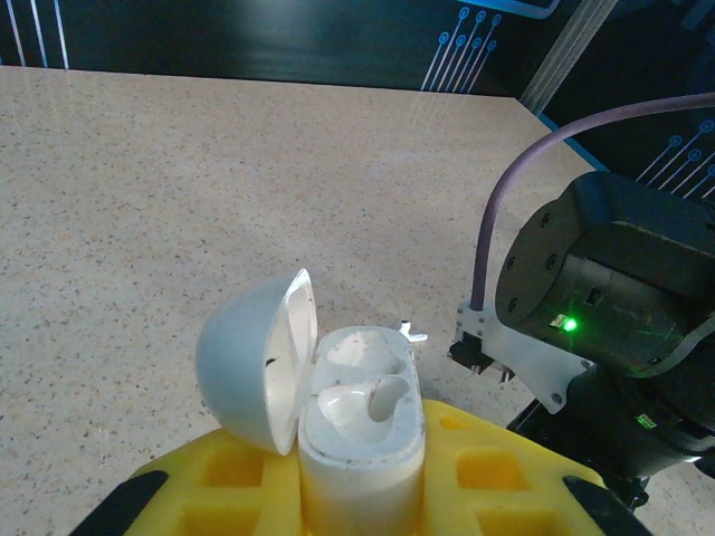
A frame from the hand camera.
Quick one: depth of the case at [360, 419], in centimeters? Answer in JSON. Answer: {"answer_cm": 7.2}
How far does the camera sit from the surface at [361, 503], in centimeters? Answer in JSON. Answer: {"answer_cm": 6.1}
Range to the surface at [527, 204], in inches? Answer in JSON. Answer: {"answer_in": 22.8}
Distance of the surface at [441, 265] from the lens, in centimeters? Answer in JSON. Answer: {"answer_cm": 44.0}
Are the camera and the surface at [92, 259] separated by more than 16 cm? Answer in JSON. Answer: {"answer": true}
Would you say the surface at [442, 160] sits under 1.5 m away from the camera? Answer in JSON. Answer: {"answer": true}
